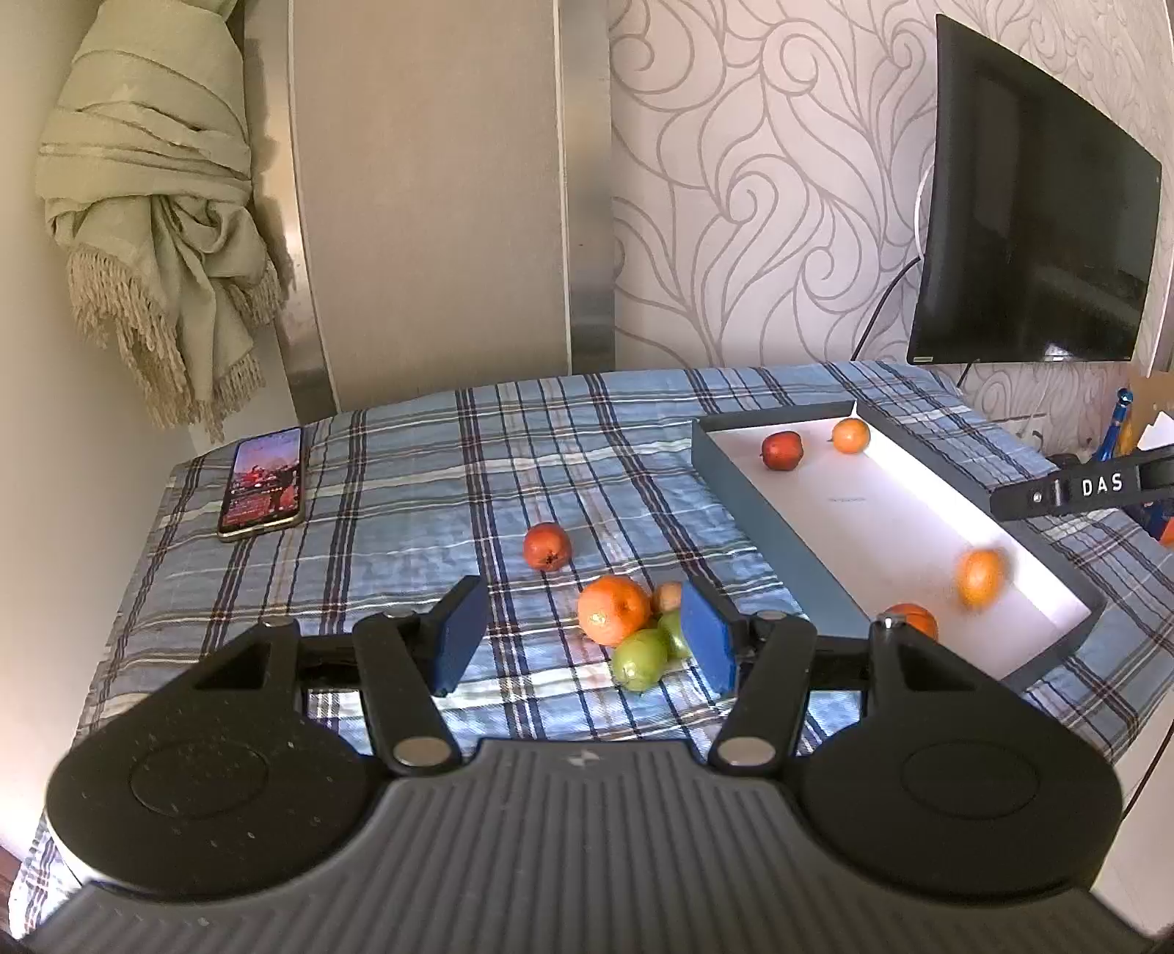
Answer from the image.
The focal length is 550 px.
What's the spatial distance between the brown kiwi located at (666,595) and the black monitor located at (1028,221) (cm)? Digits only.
87.7
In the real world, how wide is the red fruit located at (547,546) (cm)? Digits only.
3.0
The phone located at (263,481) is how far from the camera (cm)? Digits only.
42.7
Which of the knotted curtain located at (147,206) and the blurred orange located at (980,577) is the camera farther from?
knotted curtain
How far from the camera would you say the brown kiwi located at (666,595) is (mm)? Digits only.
300
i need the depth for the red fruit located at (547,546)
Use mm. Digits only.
335
